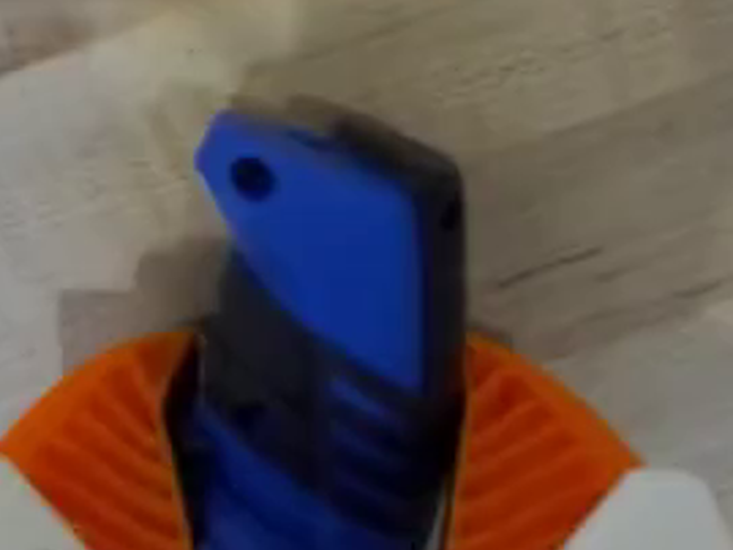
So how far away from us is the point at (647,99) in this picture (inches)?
7.8 inches
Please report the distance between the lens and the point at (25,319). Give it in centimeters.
20.0 centimeters
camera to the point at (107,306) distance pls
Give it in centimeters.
20.1 centimeters
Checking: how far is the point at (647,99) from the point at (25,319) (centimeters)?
13.1 centimeters
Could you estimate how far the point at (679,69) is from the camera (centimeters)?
19.7 centimeters
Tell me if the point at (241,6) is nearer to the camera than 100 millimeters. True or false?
false
